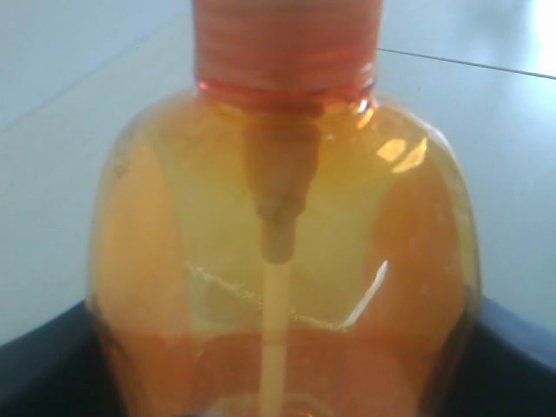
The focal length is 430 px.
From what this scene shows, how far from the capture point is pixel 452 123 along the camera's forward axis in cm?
41.8

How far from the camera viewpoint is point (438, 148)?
15.28 inches

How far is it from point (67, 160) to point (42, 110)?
4.50 inches

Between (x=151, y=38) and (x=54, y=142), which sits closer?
(x=54, y=142)

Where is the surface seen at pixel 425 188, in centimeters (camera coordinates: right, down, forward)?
(12.2, 0.0, 35.2)

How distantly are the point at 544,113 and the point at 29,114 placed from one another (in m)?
0.551

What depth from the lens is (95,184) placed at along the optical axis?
399 millimetres

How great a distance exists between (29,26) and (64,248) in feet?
0.905

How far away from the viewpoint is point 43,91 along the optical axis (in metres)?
0.511

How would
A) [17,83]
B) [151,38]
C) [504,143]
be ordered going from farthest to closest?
[151,38] → [17,83] → [504,143]

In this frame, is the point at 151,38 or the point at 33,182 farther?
the point at 151,38

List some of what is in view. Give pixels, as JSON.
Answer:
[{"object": "orange soap bottle", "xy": [287, 261]}]

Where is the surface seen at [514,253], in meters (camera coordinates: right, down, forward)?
(0.171, 0.046, 0.309)

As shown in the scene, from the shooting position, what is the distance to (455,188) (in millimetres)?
353

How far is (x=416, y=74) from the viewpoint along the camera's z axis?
48.3 cm

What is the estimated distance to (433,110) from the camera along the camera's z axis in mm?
436

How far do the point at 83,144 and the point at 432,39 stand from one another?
0.425m

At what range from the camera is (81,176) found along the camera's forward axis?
1.342 feet
